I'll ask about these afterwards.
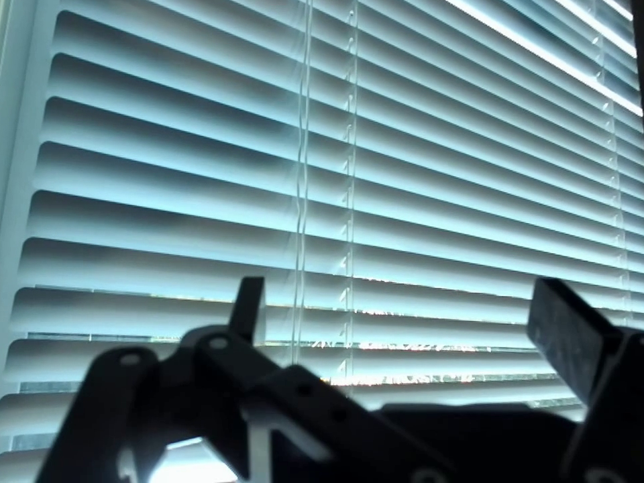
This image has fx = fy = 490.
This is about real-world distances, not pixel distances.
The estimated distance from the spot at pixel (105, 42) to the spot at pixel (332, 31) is 6.1 inches.
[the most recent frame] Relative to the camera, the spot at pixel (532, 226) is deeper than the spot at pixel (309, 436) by 15.0 inches.
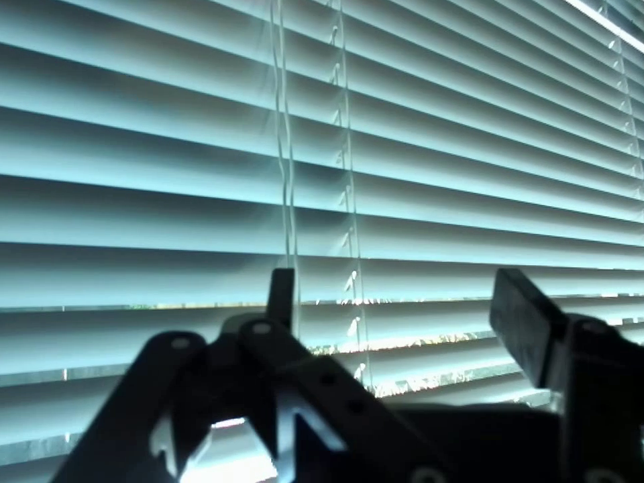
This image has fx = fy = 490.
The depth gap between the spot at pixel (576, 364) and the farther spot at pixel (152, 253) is 3.8 inches.
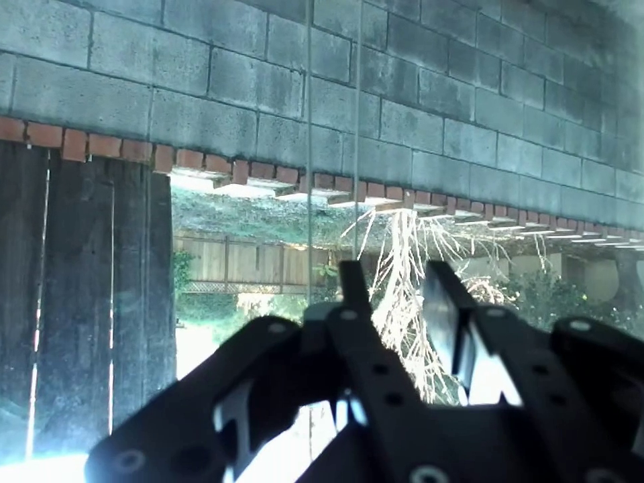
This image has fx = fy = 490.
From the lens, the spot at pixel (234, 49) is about 70.8 inches away.
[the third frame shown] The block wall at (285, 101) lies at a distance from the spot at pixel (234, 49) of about 10.4 inches.
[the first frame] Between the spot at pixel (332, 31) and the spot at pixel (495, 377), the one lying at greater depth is the spot at pixel (495, 377).
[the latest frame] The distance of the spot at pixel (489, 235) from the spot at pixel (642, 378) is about 105.5 inches.
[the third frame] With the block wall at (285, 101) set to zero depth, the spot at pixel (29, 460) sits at -22.4 inches.
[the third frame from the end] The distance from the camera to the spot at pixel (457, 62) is 16.5 inches.
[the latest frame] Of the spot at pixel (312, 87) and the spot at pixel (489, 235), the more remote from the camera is the spot at pixel (489, 235).
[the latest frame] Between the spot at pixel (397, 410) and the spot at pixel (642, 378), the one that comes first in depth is the spot at pixel (397, 410).
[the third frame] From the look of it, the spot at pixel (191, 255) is 69.3 inches from the camera.
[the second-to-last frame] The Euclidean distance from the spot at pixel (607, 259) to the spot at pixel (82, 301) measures 16.8 inches.
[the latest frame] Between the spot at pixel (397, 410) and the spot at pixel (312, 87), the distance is 78.8 inches.
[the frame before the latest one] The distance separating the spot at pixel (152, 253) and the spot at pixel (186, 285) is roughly 0.8 inches.
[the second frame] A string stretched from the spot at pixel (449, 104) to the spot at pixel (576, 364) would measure 10.1 inches.
